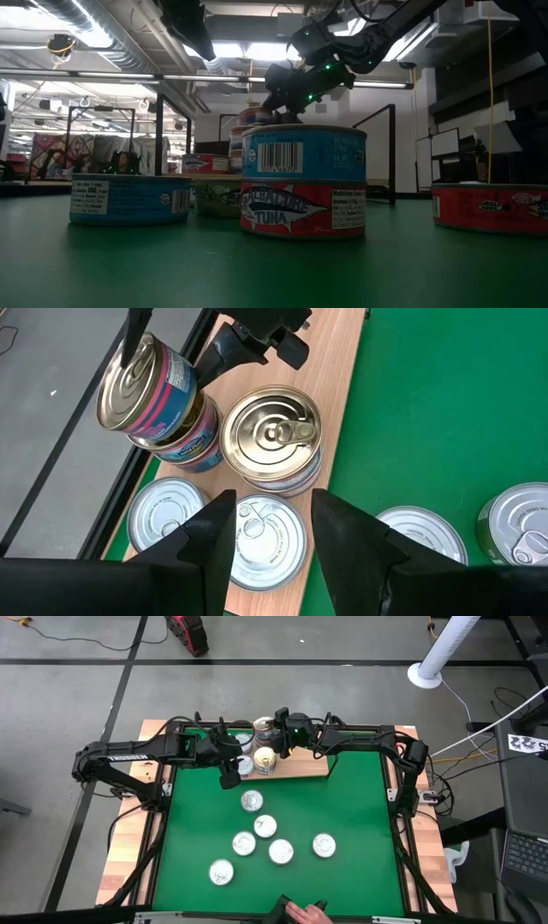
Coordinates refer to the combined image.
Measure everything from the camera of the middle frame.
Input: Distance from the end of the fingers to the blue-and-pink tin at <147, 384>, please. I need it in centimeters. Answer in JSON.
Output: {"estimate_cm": 15.7}
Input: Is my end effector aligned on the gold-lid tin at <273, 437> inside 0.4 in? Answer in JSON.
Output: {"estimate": false}
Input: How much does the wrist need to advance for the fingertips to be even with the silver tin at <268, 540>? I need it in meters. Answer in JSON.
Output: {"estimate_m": 0.130}
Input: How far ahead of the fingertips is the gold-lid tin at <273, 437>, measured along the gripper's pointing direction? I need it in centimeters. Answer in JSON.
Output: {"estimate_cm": 14.0}
